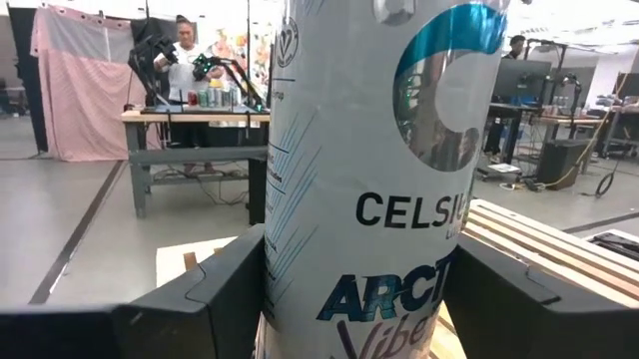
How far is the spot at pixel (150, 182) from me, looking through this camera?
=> 2697 millimeters or so.
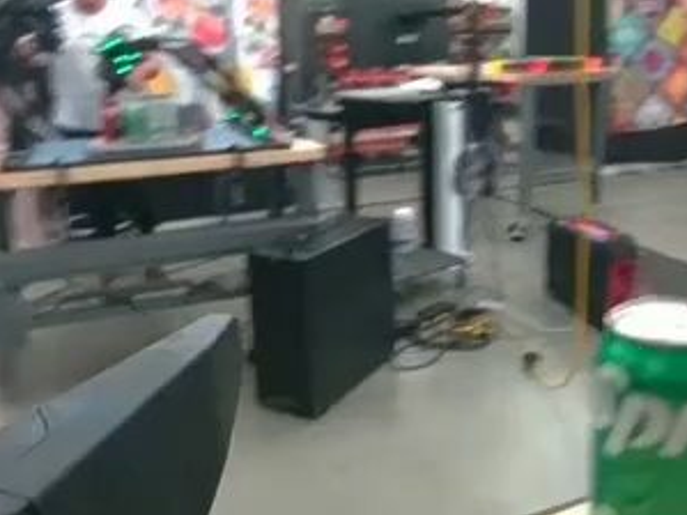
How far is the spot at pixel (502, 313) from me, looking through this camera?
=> 3291 millimeters or so.
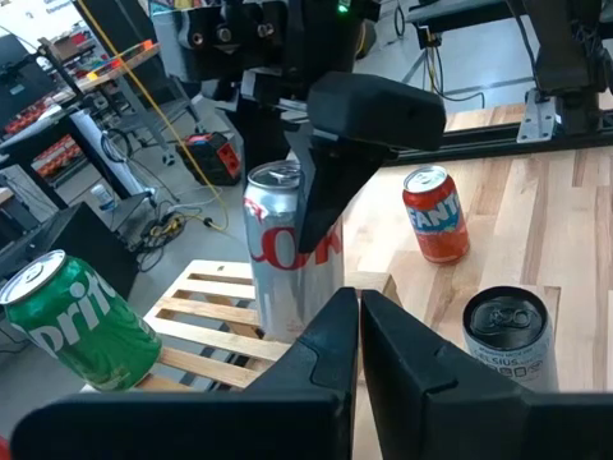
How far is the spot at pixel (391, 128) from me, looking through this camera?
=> 182 millimeters or so.
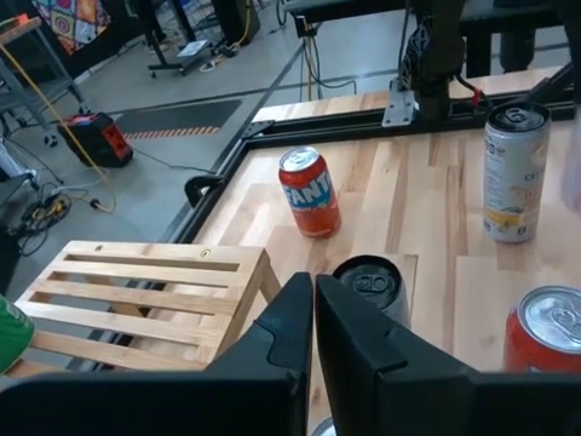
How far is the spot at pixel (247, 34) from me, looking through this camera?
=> 4398 millimeters or so.
